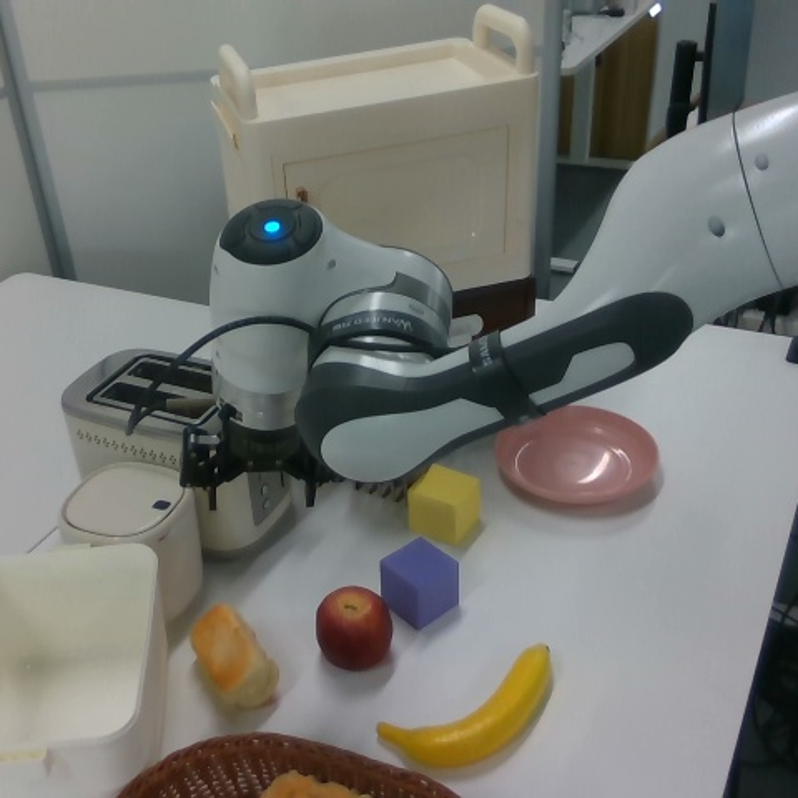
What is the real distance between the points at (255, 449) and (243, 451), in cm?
1.3
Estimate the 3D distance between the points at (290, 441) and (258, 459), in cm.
3.2
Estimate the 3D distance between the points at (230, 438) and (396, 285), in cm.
22.0
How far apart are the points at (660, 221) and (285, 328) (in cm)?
25.8
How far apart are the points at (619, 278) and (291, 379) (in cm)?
26.5
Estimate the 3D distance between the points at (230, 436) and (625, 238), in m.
0.374
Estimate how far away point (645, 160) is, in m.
0.618
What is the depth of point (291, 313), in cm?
70.2
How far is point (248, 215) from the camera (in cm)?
70.2
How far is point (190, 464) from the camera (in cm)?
88.9
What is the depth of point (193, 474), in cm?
90.2
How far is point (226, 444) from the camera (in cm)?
87.3
